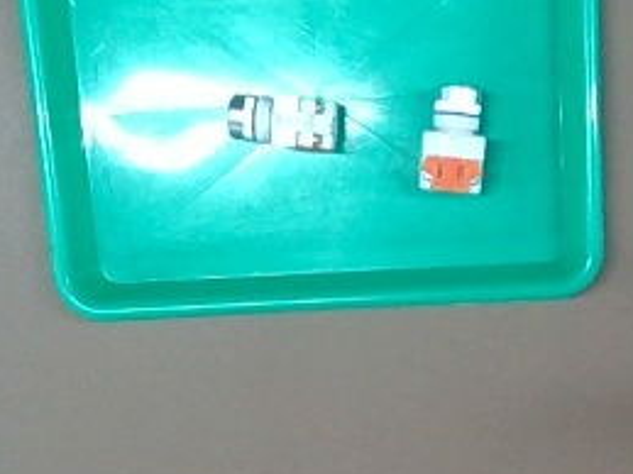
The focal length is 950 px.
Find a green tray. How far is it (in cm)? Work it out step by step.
Pixel: (59, 81)
Edges: (35, 107), (599, 74)
Size in pixels = sqrt((599 - 35)^2 + (107 - 74)^2) = 565 px
Actual size ≈ 33.6 cm
Depth = focal length * actual size / size in pixels = 950 * 33.6 / 565 = 56.5 cm
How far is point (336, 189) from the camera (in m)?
0.591
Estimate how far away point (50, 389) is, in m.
0.614
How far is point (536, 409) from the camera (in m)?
0.619
